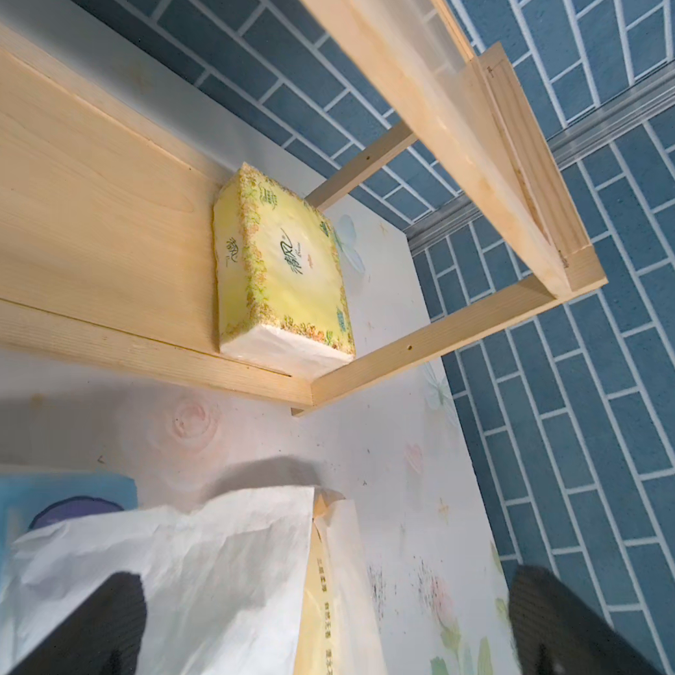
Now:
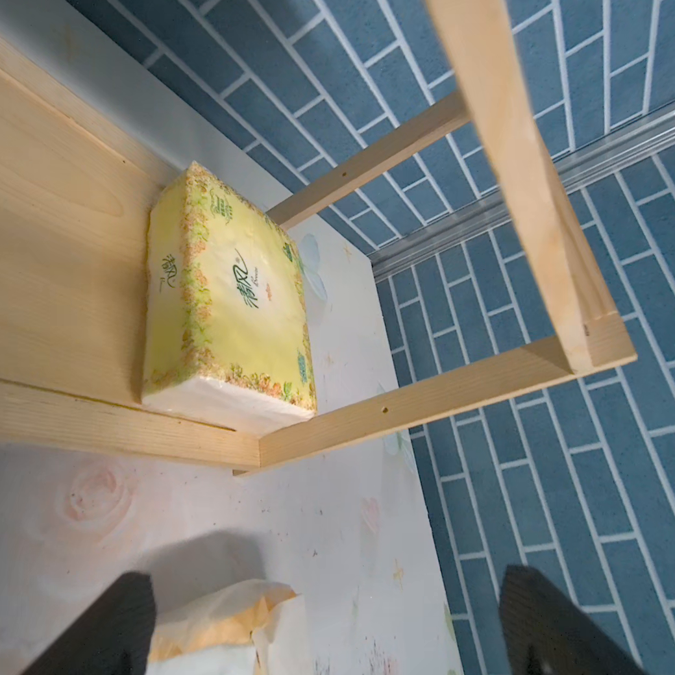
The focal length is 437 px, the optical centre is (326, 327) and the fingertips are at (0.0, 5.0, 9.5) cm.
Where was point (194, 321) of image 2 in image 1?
[254, 284]
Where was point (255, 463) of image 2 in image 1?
[308, 403]
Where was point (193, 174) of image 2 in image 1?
[244, 173]
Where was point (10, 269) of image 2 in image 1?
[124, 256]
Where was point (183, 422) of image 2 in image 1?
[251, 367]
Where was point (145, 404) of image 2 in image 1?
[222, 352]
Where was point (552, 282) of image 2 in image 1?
[500, 219]
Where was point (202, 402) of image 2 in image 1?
[264, 348]
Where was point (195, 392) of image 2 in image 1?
[259, 339]
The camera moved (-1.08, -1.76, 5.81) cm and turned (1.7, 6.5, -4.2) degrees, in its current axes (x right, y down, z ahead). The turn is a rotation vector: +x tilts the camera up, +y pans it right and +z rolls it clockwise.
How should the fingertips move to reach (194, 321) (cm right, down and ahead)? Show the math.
Match in image 1: (254, 284)
Lens distortion: small, but non-square pixels can throw off triangulation
Depth ≈ 19.5 cm
Right of the camera = (x − centre x) × depth / focal length = (194 − 326) × 19.5 / 437 = -5.9 cm
Down from the camera = (y − centre y) × depth / focal length = (321 − 327) × 19.5 / 437 = -0.3 cm
Offset = (right, down, depth) − fingertips = (-5.9, -0.3, 19.5) − (0.0, 5.0, 9.5) = (-5.9, -5.3, 10.0) cm
Between the fingers? no
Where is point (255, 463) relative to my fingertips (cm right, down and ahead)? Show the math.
Match in image 1: (308, 403)
Lens distortion: small
Corrected for the turn = (308, 403) rotated by (-1.7, -6.5, 4.2) degrees = (252, 414)
Shift in y = 414 − 463 = -49 px
Pixels from centre = 414 − 327 = 87 px
Depth = (focal length × move down − pixels from centre × move ahead) / shift = (437 × (-1.76) − 87 × 5.81) / (-49) = (-769.12 − 505.47) / (-49) = -1274.59 / (-49) = 26.0 cm
Right of the camera ≈ -4.2 cm
Down from the camera ≈ 7.5 cm
Offset = (right, down, depth) − fingertips = (-4.2, 7.5, 26.0) − (0.0, 5.0, 9.5) = (-4.2, 2.5, 16.5) cm
Between the fingers? no
